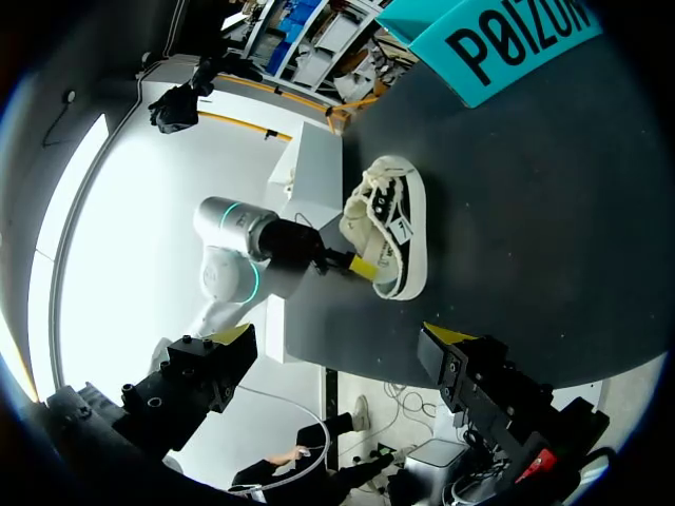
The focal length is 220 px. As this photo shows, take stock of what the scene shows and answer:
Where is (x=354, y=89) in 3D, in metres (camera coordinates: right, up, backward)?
(0.178, 1.791, -1.996)

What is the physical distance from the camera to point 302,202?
0.53 meters

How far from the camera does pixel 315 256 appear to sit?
0.34m

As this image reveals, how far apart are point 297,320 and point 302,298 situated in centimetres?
7.8

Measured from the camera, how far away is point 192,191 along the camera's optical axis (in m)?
1.42

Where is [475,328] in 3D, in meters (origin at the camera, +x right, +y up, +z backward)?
(0.168, -0.096, -0.226)

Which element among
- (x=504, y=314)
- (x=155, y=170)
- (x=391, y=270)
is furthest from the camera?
(x=155, y=170)

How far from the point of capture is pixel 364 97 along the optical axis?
6.783 feet

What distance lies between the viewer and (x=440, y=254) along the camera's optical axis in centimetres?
29.8

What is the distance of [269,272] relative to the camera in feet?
1.05

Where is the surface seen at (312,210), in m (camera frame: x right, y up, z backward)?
(-0.067, 0.103, -0.561)

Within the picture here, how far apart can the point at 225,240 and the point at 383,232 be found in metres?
0.28

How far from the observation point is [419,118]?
1.214 feet

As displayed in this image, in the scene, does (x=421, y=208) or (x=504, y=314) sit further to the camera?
(x=421, y=208)

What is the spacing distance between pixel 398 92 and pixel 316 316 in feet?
2.06

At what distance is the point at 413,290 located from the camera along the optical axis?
0.998ft

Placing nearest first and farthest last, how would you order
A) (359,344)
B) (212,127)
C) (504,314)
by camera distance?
(504,314) → (359,344) → (212,127)

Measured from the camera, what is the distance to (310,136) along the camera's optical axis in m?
0.59

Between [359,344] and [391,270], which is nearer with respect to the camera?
[391,270]

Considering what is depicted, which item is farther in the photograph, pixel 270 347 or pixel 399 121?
pixel 270 347

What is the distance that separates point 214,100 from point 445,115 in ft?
7.21

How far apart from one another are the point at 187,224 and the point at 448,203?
1672 mm

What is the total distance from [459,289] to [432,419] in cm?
110.1
